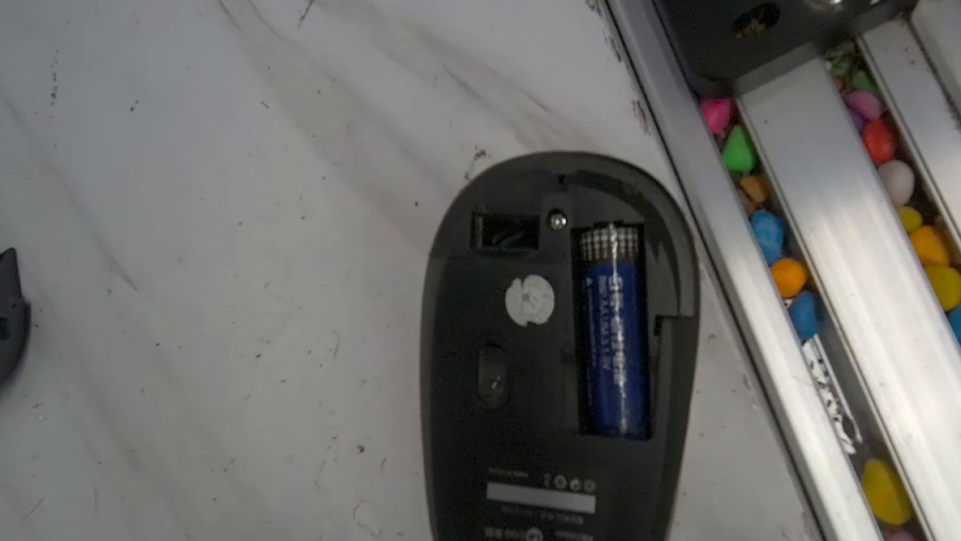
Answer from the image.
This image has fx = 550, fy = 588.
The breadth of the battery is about 12 mm.
